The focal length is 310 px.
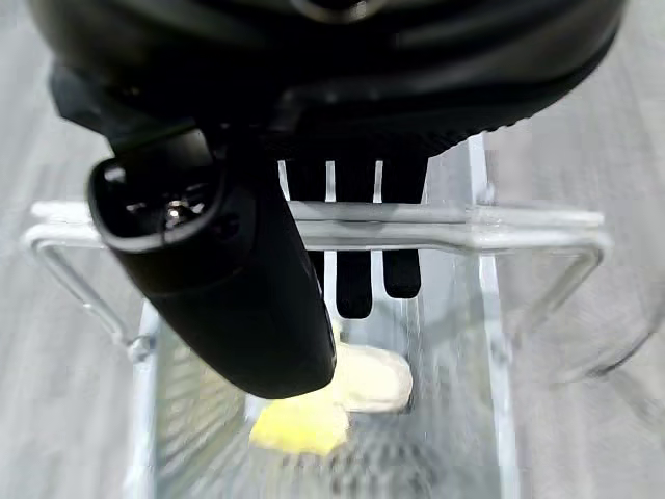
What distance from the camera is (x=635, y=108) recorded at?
2.183ft

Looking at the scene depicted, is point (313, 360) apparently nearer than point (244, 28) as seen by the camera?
No

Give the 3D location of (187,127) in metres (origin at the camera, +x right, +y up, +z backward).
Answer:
(-0.023, 0.022, -0.051)

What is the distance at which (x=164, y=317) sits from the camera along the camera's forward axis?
6.5 centimetres

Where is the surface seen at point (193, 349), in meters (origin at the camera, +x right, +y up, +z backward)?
(-0.032, -0.021, -0.074)

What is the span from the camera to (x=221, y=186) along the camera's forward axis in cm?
5.3

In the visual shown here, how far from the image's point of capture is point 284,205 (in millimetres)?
69

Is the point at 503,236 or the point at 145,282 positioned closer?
the point at 145,282

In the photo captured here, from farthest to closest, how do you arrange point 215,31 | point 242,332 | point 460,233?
point 460,233 → point 242,332 → point 215,31

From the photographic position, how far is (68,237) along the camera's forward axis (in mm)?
126

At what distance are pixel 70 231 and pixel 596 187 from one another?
2.614ft

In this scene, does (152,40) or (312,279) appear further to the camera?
(312,279)

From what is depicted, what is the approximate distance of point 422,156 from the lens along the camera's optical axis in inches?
3.59

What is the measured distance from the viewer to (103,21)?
4.0 cm

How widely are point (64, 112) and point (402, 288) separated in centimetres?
11.7

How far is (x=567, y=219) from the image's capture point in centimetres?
17.5

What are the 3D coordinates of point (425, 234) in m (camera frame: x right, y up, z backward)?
(0.035, 0.009, -0.117)

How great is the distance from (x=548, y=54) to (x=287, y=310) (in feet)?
0.213

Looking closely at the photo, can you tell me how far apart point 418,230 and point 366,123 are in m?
0.066

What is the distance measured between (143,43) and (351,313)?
0.403ft

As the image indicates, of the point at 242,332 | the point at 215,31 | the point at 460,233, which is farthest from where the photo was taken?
the point at 460,233

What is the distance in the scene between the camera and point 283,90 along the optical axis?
0.163 feet

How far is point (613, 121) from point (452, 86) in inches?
34.54
